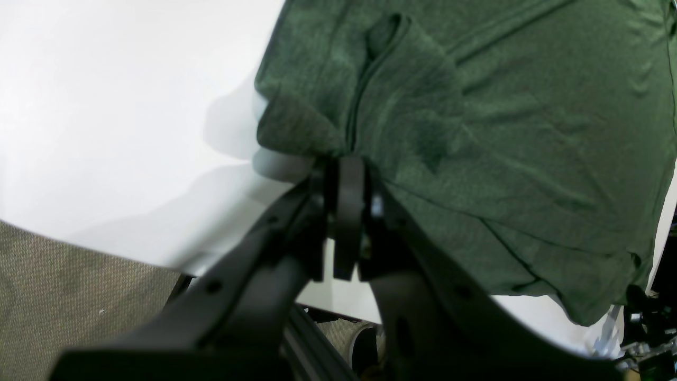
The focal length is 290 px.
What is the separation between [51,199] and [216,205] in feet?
0.19

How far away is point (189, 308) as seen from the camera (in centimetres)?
5.6

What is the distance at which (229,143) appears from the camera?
136 millimetres

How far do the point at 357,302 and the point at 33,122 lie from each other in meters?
0.18

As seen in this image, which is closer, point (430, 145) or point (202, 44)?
point (202, 44)

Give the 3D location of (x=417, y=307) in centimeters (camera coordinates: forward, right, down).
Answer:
(7.0, 1.8, 2.8)

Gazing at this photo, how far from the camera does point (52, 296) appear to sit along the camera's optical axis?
0.67m

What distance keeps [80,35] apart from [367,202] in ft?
0.40

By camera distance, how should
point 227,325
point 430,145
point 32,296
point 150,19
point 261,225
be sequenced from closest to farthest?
point 227,325, point 261,225, point 150,19, point 430,145, point 32,296

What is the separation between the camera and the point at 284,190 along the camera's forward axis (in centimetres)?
15.3

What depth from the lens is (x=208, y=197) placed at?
135mm

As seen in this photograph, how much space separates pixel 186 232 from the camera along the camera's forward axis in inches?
5.23

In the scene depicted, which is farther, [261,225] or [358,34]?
[358,34]

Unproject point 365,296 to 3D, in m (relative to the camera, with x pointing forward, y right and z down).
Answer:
(0.188, 0.014, 0.067)

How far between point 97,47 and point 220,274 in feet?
0.35

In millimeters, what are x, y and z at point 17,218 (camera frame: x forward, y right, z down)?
(104, -121, 9)

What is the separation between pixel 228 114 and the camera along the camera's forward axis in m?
0.13

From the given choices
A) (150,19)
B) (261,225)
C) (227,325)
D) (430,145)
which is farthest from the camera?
(430,145)

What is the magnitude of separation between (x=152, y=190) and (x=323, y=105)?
0.275 ft

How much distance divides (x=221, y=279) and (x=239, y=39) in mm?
113

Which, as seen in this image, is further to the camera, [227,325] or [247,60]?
[247,60]

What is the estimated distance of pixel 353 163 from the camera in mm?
101

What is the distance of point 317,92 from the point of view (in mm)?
130
